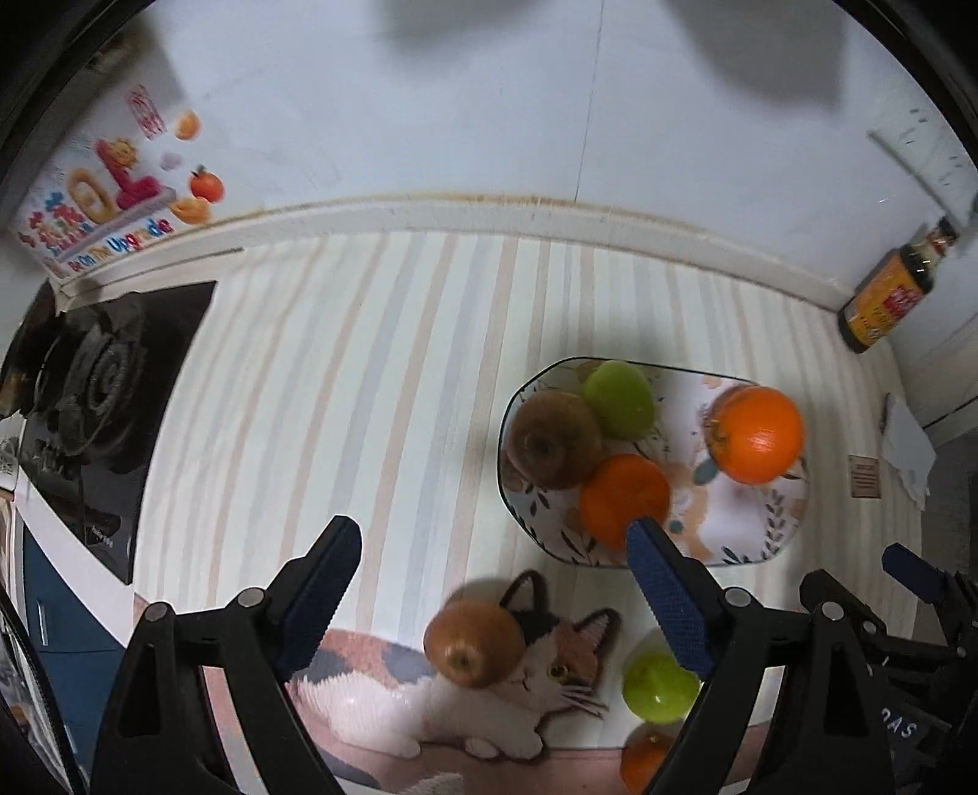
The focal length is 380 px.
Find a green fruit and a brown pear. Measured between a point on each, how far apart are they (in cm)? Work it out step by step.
Green fruit: at (619, 395), depth ~ 24.2 cm
Brown pear: at (474, 641), depth ~ 18.8 cm
Offset across the image ~ 17.2 cm
Depth offset = 24.2 - 18.8 = 5.4 cm
Distance = sqrt(offset across the image**2 + depth offset**2) = sqrt(17.2**2 + 5.4**2) = 18.0 cm
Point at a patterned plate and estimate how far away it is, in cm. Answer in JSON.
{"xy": [721, 523], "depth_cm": 25.3}
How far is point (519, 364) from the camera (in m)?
0.315
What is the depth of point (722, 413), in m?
0.240
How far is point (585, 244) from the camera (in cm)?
36.3
